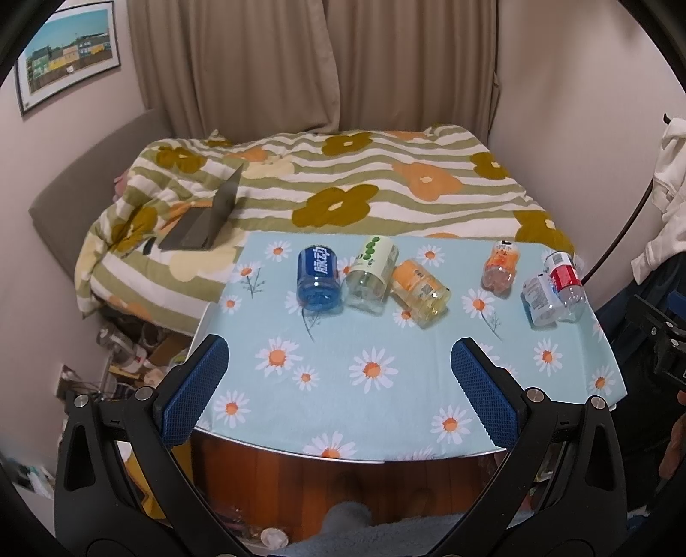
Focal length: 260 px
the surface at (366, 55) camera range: 45.3 inches
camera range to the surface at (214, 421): 11.0 inches
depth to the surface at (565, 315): 13.3 inches
